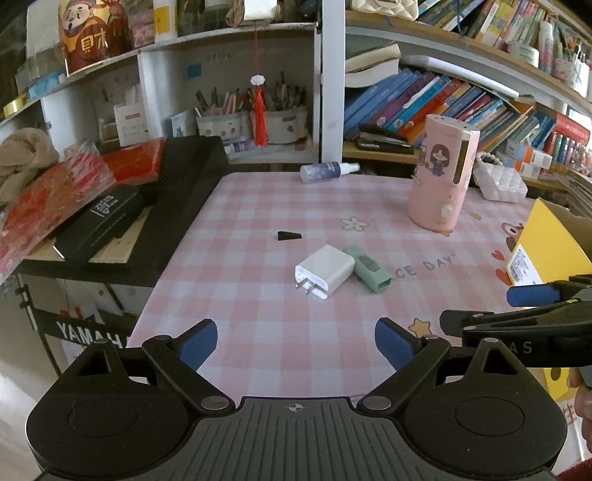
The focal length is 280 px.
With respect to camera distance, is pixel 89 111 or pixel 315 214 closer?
pixel 315 214

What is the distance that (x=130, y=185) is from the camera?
37.5 centimetres

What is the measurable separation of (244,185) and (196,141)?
152 millimetres

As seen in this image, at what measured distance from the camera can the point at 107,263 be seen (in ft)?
1.052

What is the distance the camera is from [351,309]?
0.907 feet

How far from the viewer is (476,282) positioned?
0.980 feet

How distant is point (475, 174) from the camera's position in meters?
0.496

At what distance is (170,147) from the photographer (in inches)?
19.48

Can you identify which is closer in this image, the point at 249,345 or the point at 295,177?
the point at 249,345

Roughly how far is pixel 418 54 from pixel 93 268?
2.528ft

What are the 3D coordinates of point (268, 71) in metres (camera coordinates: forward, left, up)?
(0.629, 0.080, 0.502)

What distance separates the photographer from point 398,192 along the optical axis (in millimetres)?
476

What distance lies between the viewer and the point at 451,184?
1.074ft

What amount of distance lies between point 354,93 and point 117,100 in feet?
2.498

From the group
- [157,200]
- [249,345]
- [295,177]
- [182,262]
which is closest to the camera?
[249,345]

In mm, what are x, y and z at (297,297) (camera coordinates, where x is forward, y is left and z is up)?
(289, 1, -44)

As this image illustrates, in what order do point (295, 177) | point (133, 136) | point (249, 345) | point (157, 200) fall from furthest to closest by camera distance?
point (133, 136) > point (295, 177) > point (157, 200) > point (249, 345)

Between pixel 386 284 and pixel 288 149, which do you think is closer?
pixel 386 284

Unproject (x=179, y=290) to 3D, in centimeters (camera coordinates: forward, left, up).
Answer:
(29.5, 13.6, -3.9)

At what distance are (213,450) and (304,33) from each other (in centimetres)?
70.2

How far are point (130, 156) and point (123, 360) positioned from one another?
0.539m

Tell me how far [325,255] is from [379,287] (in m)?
0.068

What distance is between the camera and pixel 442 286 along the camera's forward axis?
0.296 m
